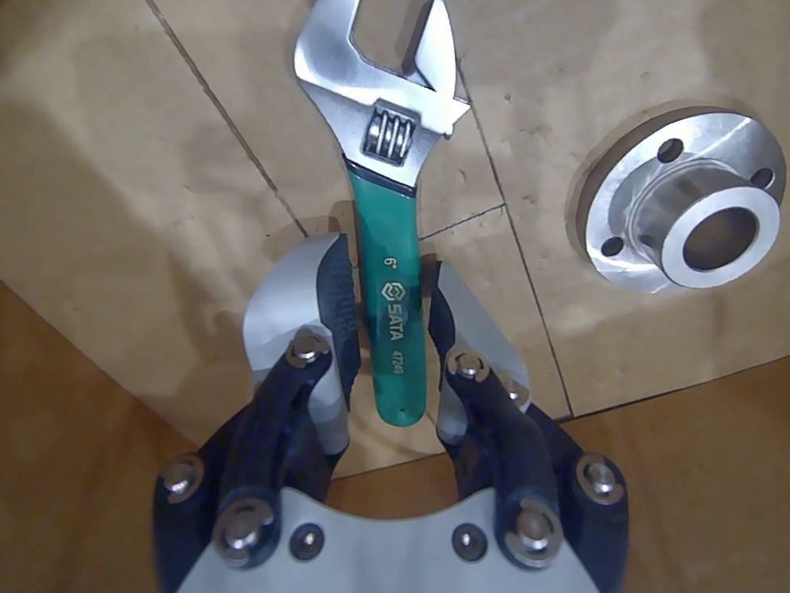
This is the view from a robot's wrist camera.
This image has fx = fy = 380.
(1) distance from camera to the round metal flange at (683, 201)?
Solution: 94 mm
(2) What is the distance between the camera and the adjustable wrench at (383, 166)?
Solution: 108 mm
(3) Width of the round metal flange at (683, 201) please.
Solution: 62 mm
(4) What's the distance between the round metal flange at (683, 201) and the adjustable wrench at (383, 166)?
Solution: 79 mm
